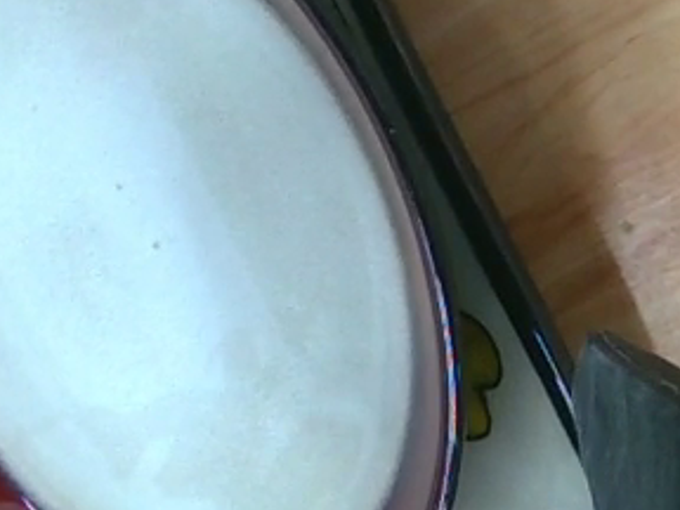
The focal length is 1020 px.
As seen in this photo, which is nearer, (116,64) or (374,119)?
(374,119)

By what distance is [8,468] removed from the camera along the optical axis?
0.287 m

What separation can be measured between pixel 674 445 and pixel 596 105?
0.319 feet

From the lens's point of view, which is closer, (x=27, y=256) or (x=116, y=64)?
(x=116, y=64)

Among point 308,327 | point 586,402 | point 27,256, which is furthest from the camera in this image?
point 27,256

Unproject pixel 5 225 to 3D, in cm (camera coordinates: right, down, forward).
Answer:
(-8.5, -0.8, 25.4)

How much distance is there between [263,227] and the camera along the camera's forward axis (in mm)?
204

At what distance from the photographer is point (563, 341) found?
0.192 meters

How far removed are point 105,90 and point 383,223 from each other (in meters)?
0.074

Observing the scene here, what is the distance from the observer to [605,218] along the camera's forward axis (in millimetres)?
198

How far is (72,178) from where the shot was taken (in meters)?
0.234

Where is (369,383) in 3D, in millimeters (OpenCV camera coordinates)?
(6, 25, 200)

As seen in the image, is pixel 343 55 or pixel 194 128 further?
pixel 194 128

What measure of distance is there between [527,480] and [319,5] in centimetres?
10.3

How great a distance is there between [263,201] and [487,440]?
67mm

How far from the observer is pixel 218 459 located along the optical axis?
237 millimetres

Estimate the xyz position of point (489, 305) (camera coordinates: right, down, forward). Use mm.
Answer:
(28, 10, 195)

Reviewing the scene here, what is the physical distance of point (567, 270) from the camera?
20.6cm

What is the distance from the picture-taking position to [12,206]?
0.819 ft

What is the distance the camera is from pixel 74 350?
254 mm

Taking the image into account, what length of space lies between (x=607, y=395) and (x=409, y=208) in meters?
0.054

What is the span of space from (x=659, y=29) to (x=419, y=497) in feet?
0.318

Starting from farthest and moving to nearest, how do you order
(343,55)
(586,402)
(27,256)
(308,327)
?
(27,256) > (308,327) > (343,55) > (586,402)
